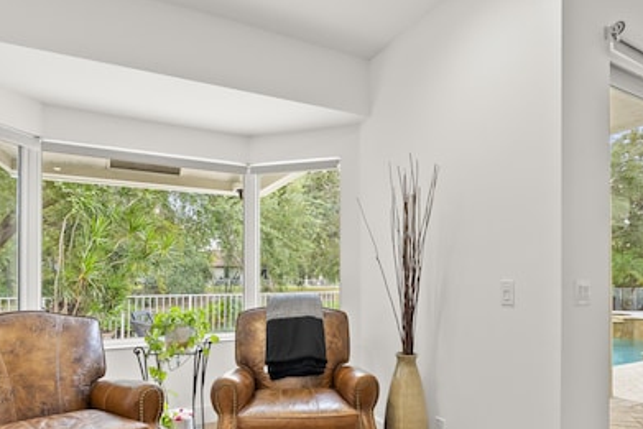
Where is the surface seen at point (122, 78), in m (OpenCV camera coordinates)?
(-1.14, -0.77, 2.85)

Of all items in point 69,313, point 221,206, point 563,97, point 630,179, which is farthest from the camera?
point 221,206

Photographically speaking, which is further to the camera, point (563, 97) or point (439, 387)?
point (439, 387)

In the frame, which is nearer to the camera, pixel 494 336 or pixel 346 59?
pixel 494 336

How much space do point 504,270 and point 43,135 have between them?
122 inches

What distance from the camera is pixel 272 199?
13.1 ft

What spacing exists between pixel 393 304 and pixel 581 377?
1.27m

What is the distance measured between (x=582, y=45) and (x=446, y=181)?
896mm

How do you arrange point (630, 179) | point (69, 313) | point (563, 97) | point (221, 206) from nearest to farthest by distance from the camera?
point (563, 97)
point (630, 179)
point (69, 313)
point (221, 206)

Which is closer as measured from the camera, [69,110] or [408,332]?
[408,332]

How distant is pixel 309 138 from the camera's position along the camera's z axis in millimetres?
3780

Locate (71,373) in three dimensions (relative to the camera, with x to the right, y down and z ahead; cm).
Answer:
(-128, 83, 236)

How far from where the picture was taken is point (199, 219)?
153 inches

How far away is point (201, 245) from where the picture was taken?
152 inches

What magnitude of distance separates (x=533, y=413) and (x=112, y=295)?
2917 mm

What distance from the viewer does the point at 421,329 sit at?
275cm

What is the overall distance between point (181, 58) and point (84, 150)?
3.91 feet

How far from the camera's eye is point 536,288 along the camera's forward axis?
2017mm

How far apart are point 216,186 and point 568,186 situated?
9.07 feet

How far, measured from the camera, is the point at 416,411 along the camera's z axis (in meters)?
2.42

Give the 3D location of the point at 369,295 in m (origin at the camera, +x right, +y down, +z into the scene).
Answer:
(0.35, 0.60, 3.32)

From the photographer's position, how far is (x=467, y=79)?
2.54m

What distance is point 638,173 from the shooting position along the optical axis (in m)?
2.52
